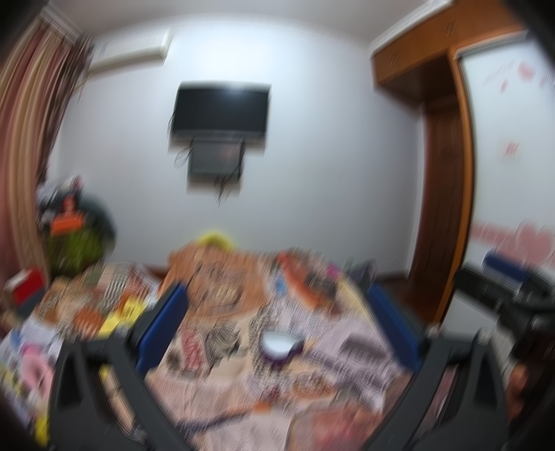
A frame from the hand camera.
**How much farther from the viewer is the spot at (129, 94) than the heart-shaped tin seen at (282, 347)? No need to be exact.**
About 82 cm

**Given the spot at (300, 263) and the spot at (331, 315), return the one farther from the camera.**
The spot at (300, 263)

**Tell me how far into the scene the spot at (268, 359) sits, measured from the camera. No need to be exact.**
About 36 cm

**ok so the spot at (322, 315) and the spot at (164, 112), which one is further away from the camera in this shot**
The spot at (164, 112)

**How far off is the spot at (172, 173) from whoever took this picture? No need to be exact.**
About 145 cm

